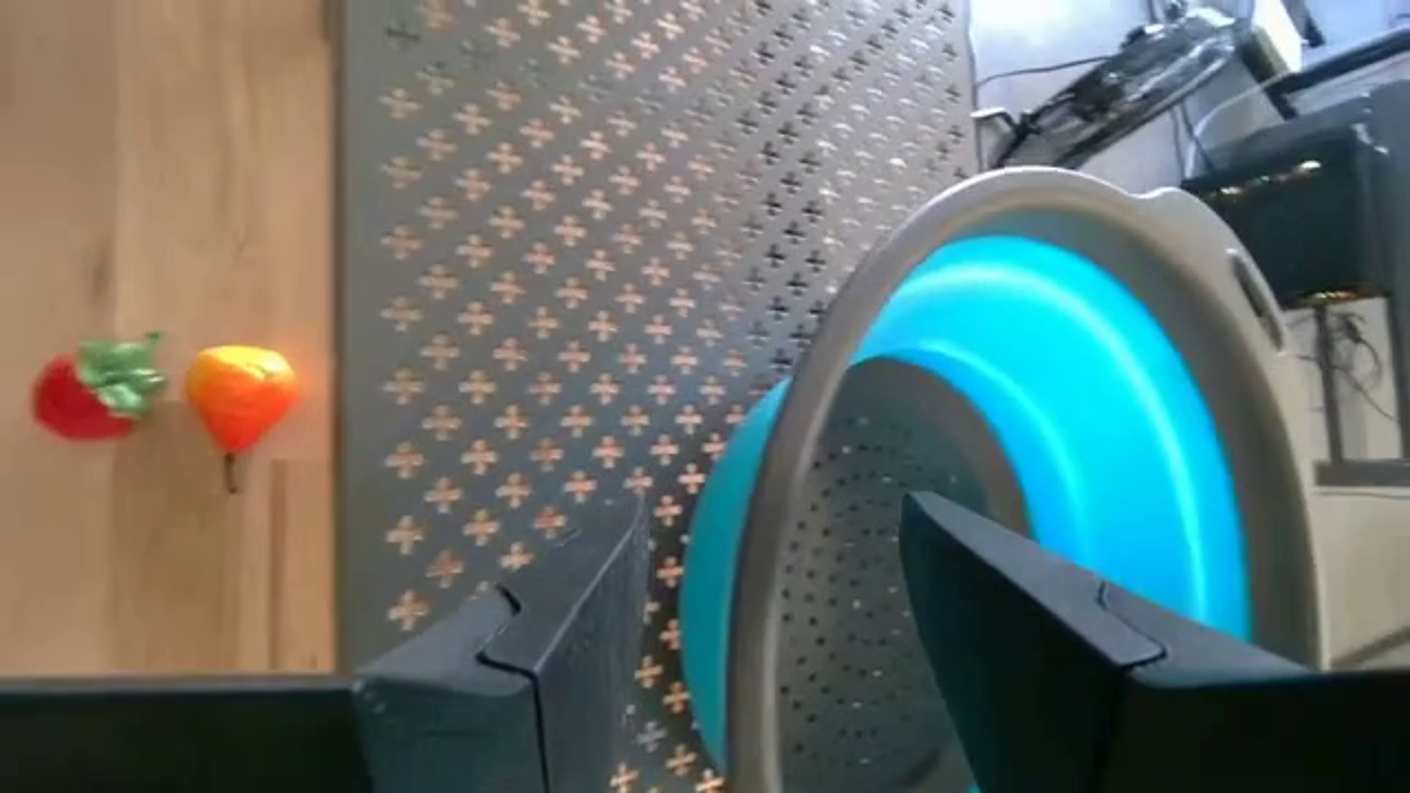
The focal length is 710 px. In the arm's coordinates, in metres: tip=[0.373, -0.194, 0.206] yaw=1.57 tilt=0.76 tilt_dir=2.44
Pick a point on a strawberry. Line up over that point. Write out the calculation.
Strawberry: pixel (91, 395)
Going straight down, the gripper lands at: (789, 518)
Gap right in the picture ≈ -0.121 m
Gap up in the picture ≈ 0.038 m
Picture right, in the arm's axes = (cos(yaw), sin(yaw)) = (cos(1.57), sin(1.57)) = (0.001, 1.000)
Picture up, in the arm's axes = (-sin(yaw), cos(yaw)) = (-1.000, 0.001)
Move = gap right × picture right + gap up × picture up = -0.121 × (0.001, 1.000) + 0.038 × (-1.000, 0.001) = (-0.038, -0.121) m
New position = tip + move = (0.373, -0.194) + (-0.038, -0.121) = (0.335, -0.315) m
Distance to move = √((-0.038)² + (-0.121)²) = 0.127 m
Lined up already (within 0.02 m)? 0.127 ≥ 0.02, so no
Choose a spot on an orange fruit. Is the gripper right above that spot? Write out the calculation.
Orange fruit: pixel (239, 390)
Going straight down, the gripper lands at: (789, 518)
Gap right in the picture ≈ -0.084 m
Gap up in the picture ≈ 0.042 m
Picture right, in the arm's axes = (cos(yaw), sin(yaw)) = (cos(1.57), sin(1.57)) = (0.001, 1.000)
Picture up, in the arm's axes = (-sin(yaw), cos(yaw)) = (-1.000, 0.001)
Move = gap right × picture right + gap up × picture up = -0.084 × (0.001, 1.000) + 0.042 × (-1.000, 0.001) = (-0.042, -0.084) m
New position = tip + move = (0.373, -0.194) + (-0.042, -0.084) = (0.331, -0.278) m
Distance to move = √((-0.042)² + (-0.084)²) = 0.094 m
Lined up (within 0.02 m)? 0.094 ≥ 0.02, so no
